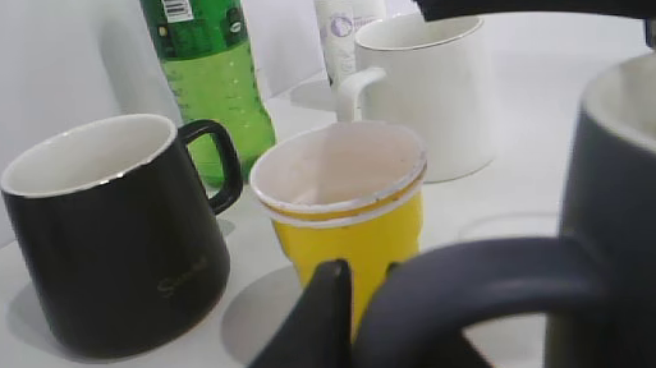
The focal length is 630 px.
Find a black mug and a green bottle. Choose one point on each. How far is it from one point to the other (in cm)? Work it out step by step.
Black mug: pixel (108, 229), depth ≈ 27.3 cm
Green bottle: pixel (192, 8), depth ≈ 38.3 cm
Difference in the image plane ≈ 11.9 cm
Depth difference = 38.3 - 27.3 = 11.0 cm
Distance = sqrt(difference in the image plane^2 + depth difference^2) = sqrt(11.9^2 + 11.0^2) = 16.2 cm
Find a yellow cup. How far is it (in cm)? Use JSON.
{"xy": [345, 205], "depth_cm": 23.0}
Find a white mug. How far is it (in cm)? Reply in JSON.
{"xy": [427, 90], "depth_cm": 37.5}
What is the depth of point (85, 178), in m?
0.329
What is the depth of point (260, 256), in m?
0.350
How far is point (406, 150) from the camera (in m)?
0.269
